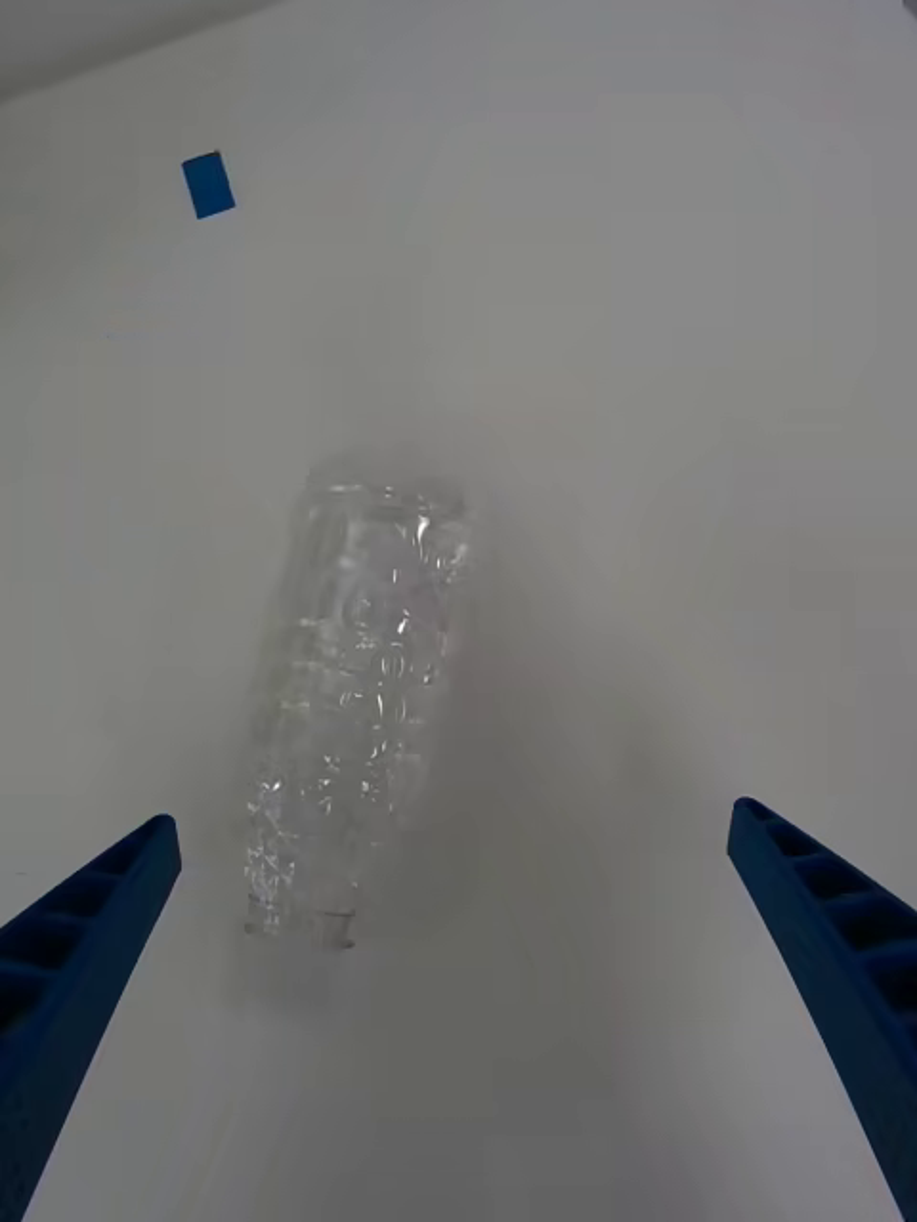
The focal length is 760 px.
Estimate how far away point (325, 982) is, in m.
0.23
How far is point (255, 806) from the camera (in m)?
0.25
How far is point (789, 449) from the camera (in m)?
0.28
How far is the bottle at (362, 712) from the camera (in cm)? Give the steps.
True size ≈ 6.3 cm
Edges: (263, 691), (434, 728)
Size in the image = sqrt((434 - 263)^2 + (728 - 691)^2) = 175 px
Depth = focal length * true size / size in the image = 760 * 6.3 / 175 = 27.4 cm
